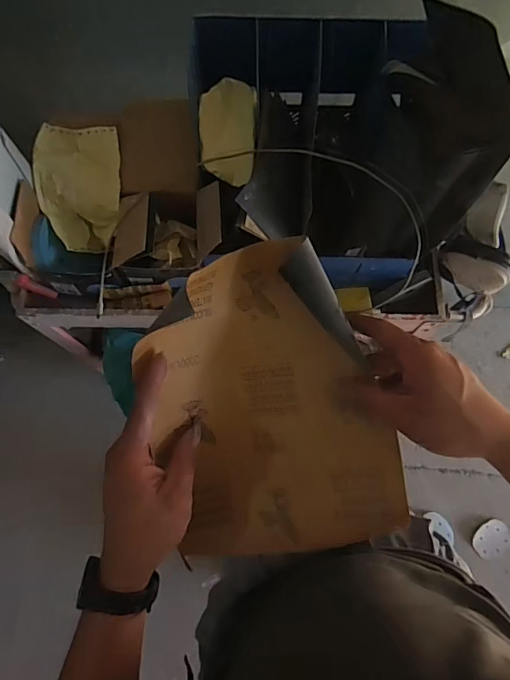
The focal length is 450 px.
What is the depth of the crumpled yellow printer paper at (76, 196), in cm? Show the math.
Edges: (76, 129), (76, 252)
Physical size ≈ 20.5 cm
Apparent size = 252 - 129 = 123 px
Distance from the camera = focal length · physical size / apparent size = 450 · 20.5 / 123 = 75.0 cm
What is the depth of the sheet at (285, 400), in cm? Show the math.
Edges: (225, 254), (311, 551)
Physical size ≈ 26.0 cm
Apparent size = √((311 - 225)² + (551 - 254)²) = 309 px
Distance from the camera = focal length · physical size / apparent size = 450 · 26.0 / 309 = 37.9 cm
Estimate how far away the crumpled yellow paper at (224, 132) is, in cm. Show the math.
Edges: (229, 78), (223, 182)
Physical size ≈ 15.7 cm
Apparent size = √((229 - 223)² + (182 - 78)²) = 104 px
Distance from the camera = focal length · physical size / apparent size = 450 · 15.7 / 104 = 67.9 cm
